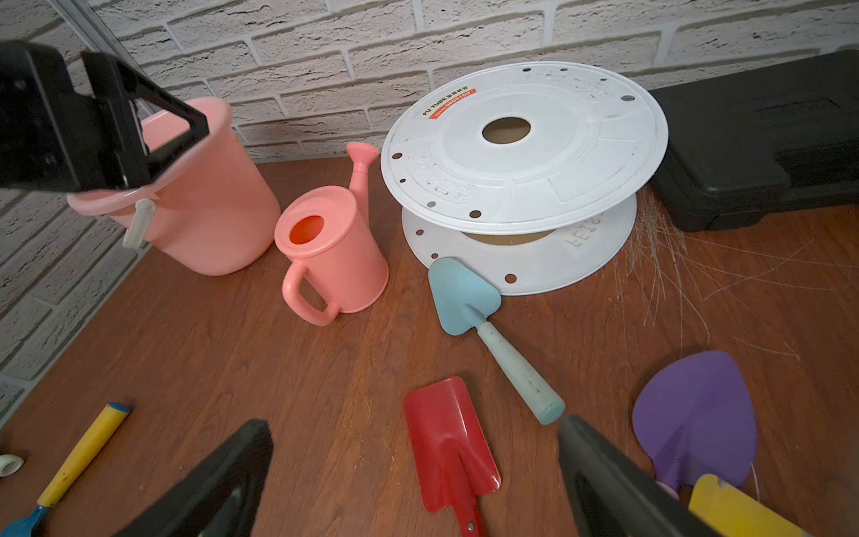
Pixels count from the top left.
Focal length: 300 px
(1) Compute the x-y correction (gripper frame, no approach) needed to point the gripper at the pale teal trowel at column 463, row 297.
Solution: Right: 5.1 cm, down: 9.6 cm.
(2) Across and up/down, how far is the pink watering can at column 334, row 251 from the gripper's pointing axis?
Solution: Left: 8.6 cm, down: 3.8 cm.
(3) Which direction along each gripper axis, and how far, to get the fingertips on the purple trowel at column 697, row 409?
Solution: Right: 22.4 cm, down: 11.6 cm, forward: 10.6 cm.
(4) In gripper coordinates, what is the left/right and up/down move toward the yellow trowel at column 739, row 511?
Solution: Right: 21.2 cm, down: 13.6 cm.
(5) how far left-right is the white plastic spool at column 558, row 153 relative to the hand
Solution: Right: 14.2 cm.
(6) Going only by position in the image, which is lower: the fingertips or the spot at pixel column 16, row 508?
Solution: The spot at pixel column 16, row 508.
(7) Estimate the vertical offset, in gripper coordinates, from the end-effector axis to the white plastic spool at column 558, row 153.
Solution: Up: 4.6 cm.
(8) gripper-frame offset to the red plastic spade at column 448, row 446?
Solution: Right: 2.7 cm, down: 17.0 cm, forward: 11.2 cm.
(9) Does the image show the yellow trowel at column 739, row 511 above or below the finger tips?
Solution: Below.
